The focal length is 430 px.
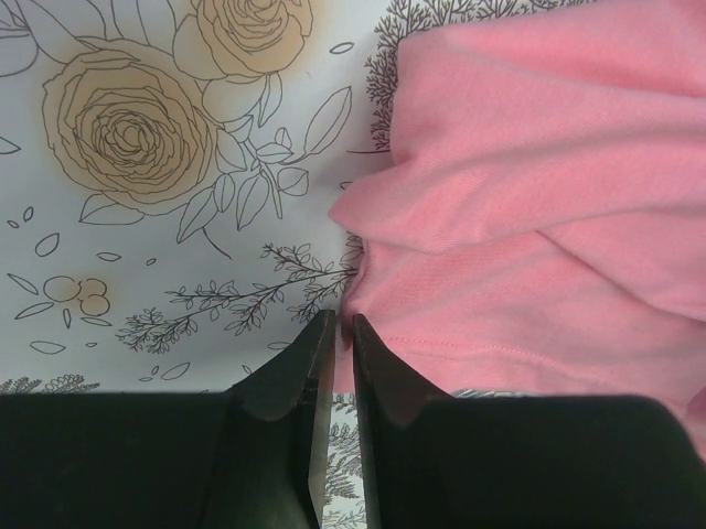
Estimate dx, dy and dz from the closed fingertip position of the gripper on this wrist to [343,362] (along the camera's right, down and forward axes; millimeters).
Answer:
(1, 17, 12)

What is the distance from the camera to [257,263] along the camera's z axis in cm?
13.3

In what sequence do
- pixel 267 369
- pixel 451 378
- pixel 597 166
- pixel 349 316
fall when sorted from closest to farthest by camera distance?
pixel 267 369, pixel 597 166, pixel 349 316, pixel 451 378

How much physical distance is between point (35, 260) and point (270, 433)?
0.107 metres

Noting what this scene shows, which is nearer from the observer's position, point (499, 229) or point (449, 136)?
point (449, 136)

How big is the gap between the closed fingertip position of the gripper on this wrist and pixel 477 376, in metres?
0.070

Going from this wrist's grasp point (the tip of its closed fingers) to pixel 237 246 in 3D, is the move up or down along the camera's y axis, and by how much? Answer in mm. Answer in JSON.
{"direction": "up", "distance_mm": 25}

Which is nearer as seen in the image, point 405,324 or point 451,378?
point 405,324

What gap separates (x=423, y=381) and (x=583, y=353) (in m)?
0.120

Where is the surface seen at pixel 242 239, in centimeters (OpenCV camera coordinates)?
(-3.0, -0.8, 12.7)

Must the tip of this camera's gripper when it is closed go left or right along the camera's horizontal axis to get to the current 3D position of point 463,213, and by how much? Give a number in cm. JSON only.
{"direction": "right", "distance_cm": 3.3}

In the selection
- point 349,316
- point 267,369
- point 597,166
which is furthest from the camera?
point 349,316

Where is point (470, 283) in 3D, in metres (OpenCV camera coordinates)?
(0.043, 0.005, 0.147)

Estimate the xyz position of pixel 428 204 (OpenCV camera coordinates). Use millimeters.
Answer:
(21, -16, 109)

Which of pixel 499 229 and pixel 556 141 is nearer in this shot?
pixel 556 141

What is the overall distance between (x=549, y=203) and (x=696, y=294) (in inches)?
3.18

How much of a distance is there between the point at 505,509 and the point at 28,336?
14.5 centimetres

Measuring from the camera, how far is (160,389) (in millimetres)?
150

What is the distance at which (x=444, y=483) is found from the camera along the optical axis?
0.037m

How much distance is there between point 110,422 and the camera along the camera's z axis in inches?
1.27

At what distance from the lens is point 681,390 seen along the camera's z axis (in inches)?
7.60

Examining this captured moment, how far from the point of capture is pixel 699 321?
6.64 inches

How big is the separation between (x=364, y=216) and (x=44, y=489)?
8.8cm

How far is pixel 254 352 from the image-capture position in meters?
0.151

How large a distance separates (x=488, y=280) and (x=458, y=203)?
45 mm

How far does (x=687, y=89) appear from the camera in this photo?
11.4 cm

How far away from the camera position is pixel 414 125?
0.322 feet
